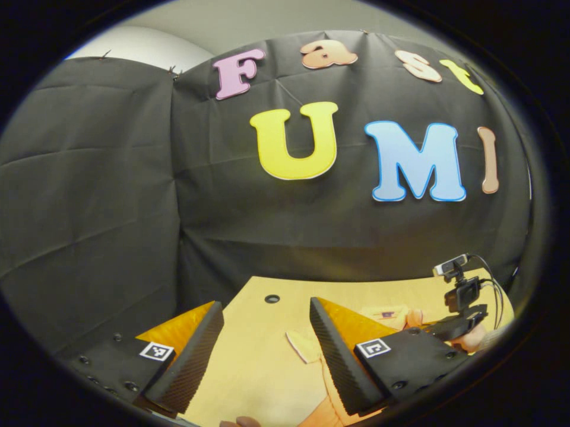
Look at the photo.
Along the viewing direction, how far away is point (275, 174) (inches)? 29.2 in
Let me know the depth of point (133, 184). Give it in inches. 25.5 in
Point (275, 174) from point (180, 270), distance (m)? 0.754 m
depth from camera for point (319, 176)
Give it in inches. 27.8 in
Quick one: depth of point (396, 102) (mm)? 565 mm
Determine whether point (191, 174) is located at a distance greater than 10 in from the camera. Yep
